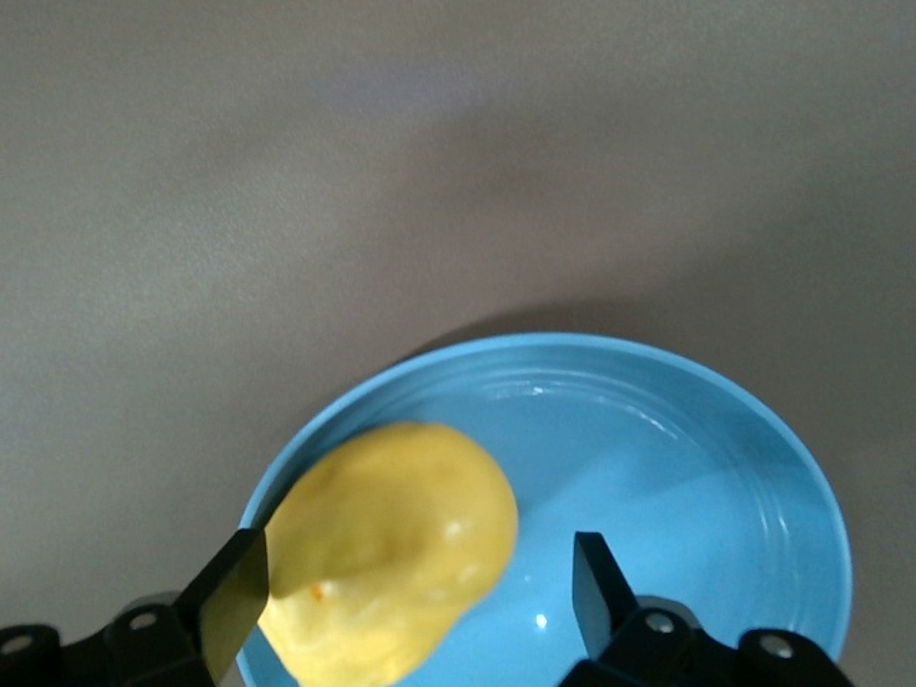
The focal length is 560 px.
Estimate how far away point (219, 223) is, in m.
0.169
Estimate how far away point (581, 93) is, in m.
0.157
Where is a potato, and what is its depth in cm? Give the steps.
Pixel: (388, 550)
Opposite edges: (276, 655), (481, 449)
Size in the image = √((481 - 276)² + (655 - 449)²) = 291 px
Physical size ≈ 7.9 cm
Distance from the camera = focal length · physical size / size in the image = 560 · 7.9 / 291 = 15.2 cm
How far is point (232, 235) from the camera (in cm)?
17.0
